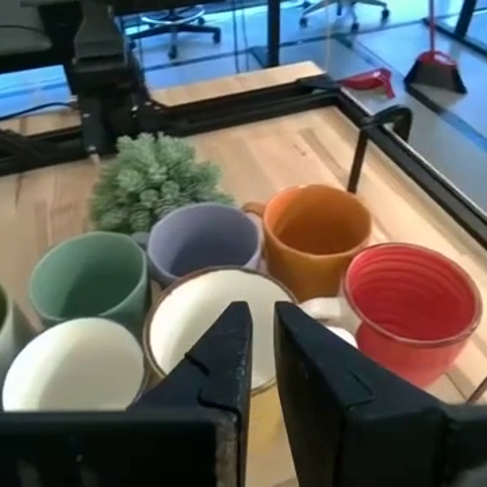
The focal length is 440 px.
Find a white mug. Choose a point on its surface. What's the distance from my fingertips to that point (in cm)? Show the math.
Where the fingertips would meet: at (265, 320), depth ≈ 10.9 cm
White mug: at (77, 369), depth ≈ 27.7 cm
Forward = object depth - fingertip depth = 27.7 - 10.9 = 16.8 cm
Right of the fingertips ≈ -10.3 cm
Down from the fingertips ≈ 6.0 cm
Total distance = √(forward² + right² + down²) = √(16.8² + (-10.3)² + 6.0²) = 20.6 cm
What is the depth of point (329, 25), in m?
3.322
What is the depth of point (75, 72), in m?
0.598
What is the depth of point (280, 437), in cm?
32.6
